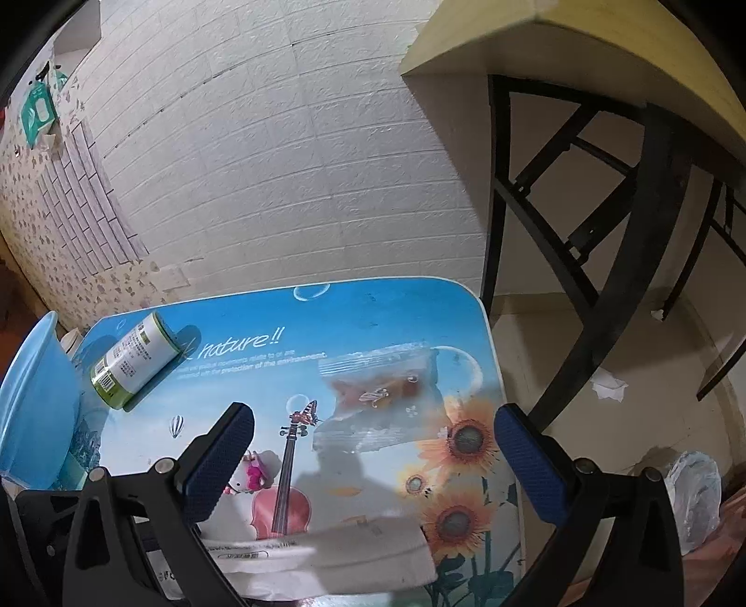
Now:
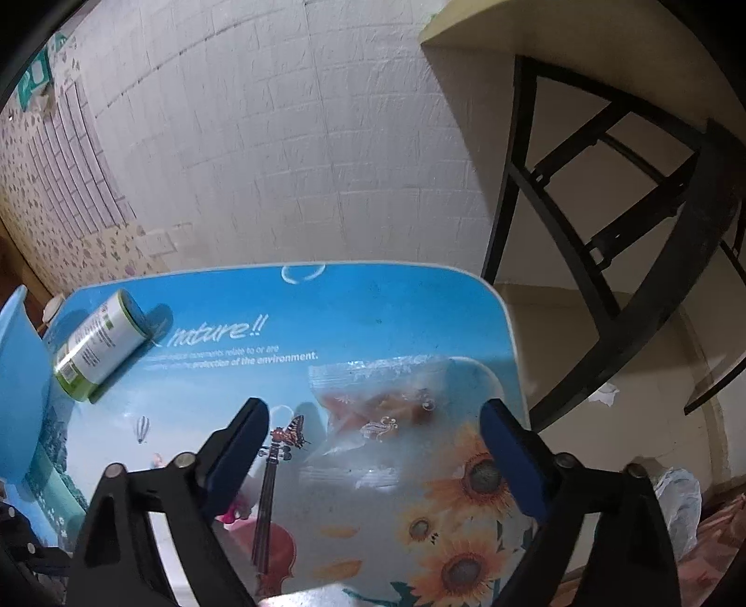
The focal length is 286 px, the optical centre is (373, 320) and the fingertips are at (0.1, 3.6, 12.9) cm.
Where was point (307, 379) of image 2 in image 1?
[318, 370]
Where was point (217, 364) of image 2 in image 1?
[242, 368]
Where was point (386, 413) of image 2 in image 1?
[380, 386]
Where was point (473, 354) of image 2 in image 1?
[455, 344]
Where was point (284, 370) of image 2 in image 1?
[299, 367]
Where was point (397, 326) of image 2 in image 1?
[390, 324]
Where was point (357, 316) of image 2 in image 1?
[356, 320]
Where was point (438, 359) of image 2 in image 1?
[422, 346]
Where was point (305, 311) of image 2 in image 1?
[314, 321]
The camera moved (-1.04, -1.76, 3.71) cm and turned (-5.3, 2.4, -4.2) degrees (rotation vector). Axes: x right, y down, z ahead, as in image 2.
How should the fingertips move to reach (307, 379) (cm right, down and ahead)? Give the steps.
Match in image 1: (318, 370)
Lens distortion: small
With the camera's turn undone = (318, 370) rotated by (5.3, -2.4, 4.2) degrees = (304, 339)
Disparity in y = 339 - 379 = -40 px
Pixels from centre = 339 - 320 = 19 px
Depth = (focal length * move down - pixels from centre * move ahead) / disparity = (286 * (-1.76) - 19 * 3.71) / (-40) = (-503.36 - 70.49) / (-40) = -573.85 / (-40) = 14.3 cm
Right of the camera = (x - centre x) * depth / focal length = (307 - 373) * 14.3 / 286 = -3.3 cm
Down from the camera = (y - centre y) * depth / focal length = (379 - 320) * 14.3 / 286 = 3.0 cm
From the fingertips = (right, down, depth) - fingertips = (-3.3, 3.0, 14.3) - (0.1, 3.6, 12.9) = (-3.4, -0.6, 1.4) cm
Is that point where the fingertips would close? maybe
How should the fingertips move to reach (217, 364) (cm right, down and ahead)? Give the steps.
Match in image 1: (242, 368)
Lens distortion: noticeable, but triangulation still works here
With the camera's turn undone = (242, 368) rotated by (5.3, -2.4, 4.2) degrees = (226, 332)
Disparity in y = 332 - 364 = -32 px
Pixels from centre = 332 - 320 = 12 px
Depth = (focal length * move down - pixels from centre * move ahead) / disparity = (286 * (-1.76) - 12 * 3.71) / (-32) = (-503.36 - 44.52) / (-32) = -547.88 / (-32) = 17.1 cm
Right of the camera ~ -10.6 cm
Down from the camera ~ 3.0 cm
From the fingertips = (right, down, depth) - fingertips = (-10.6, 3.0, 17.1) - (0.1, 3.6, 12.9) = (-10.7, -0.6, 4.2) cm
Is that point where the fingertips would close? no
